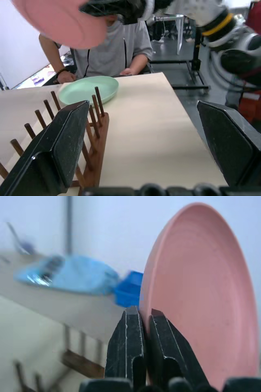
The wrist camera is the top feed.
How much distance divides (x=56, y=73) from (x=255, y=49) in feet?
3.311

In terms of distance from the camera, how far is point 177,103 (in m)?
0.439

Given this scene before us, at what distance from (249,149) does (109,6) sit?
26.0 centimetres

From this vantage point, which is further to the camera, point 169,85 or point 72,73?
point 72,73

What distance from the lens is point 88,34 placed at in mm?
292

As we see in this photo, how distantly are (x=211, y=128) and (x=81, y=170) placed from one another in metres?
0.256

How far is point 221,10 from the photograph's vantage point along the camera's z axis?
0.928 ft

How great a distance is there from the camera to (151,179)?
0.259m

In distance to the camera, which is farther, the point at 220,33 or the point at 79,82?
the point at 79,82

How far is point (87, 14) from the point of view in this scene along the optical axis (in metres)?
0.263

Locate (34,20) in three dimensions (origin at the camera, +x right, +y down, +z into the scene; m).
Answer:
(-0.162, -0.132, 0.269)

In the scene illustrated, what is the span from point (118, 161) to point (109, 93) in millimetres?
279

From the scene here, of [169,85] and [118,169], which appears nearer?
[118,169]

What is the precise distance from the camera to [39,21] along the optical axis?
0.886 feet

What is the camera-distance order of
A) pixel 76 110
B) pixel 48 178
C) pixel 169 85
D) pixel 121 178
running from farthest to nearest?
pixel 169 85, pixel 121 178, pixel 76 110, pixel 48 178

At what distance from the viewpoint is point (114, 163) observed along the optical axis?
0.291 metres

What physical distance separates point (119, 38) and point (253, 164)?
0.915 meters

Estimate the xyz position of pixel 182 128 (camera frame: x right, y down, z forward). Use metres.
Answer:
(0.114, 0.065, 0.355)

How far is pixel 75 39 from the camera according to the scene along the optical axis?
297 millimetres

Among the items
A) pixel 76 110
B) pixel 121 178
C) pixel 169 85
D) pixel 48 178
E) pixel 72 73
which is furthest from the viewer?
pixel 72 73

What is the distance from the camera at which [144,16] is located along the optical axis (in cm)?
27.3

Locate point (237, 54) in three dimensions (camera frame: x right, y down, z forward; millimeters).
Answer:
(199, -83, 298)

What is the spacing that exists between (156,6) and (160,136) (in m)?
0.250
